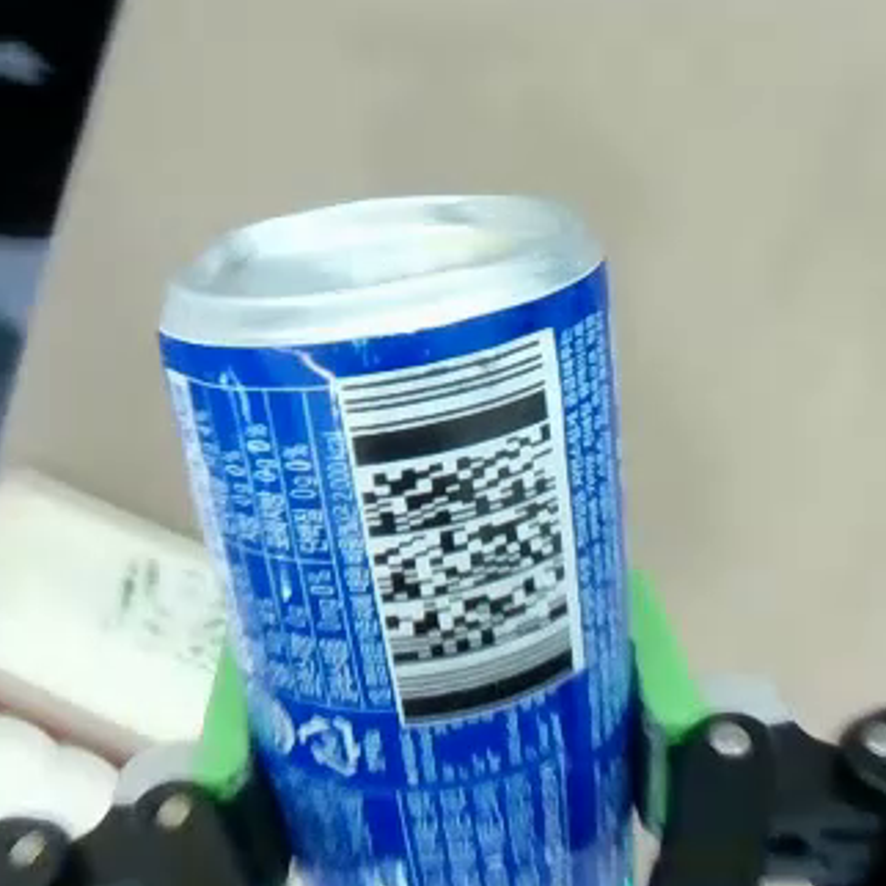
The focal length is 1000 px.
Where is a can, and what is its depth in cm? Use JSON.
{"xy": [389, 364], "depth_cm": 9.4}
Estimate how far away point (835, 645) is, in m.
0.508
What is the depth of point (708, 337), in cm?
49.3
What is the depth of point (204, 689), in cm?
38.7
